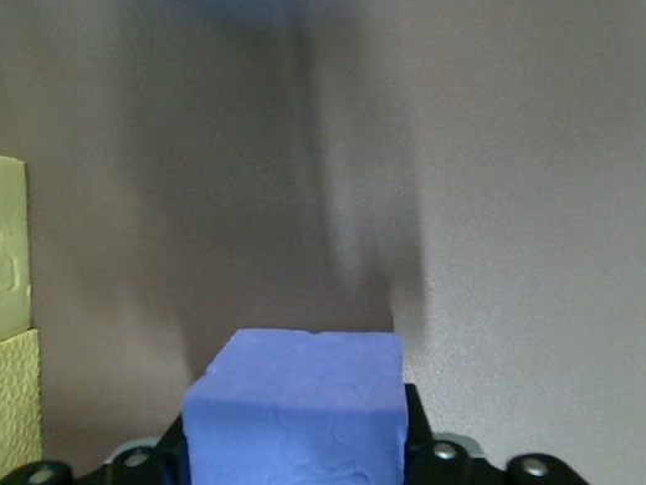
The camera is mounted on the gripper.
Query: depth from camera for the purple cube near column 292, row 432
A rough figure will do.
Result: Roughly 5in.
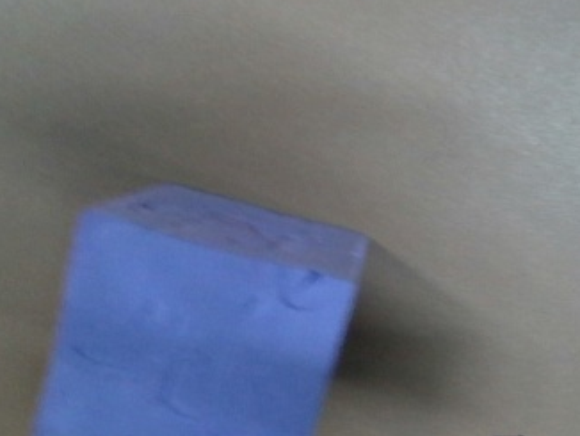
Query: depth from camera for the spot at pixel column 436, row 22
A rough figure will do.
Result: Roughly 7in.
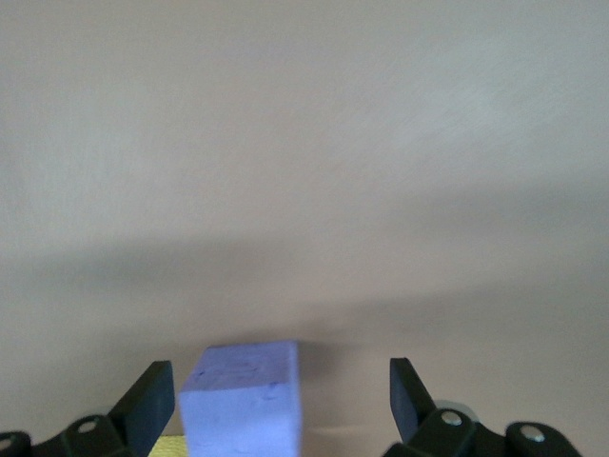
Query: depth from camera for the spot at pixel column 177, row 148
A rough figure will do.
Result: Roughly 10in.
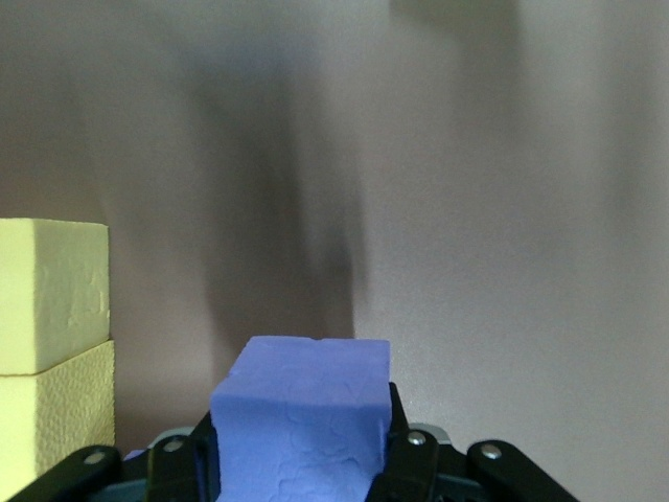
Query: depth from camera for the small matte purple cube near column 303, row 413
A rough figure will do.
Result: Roughly 5in.
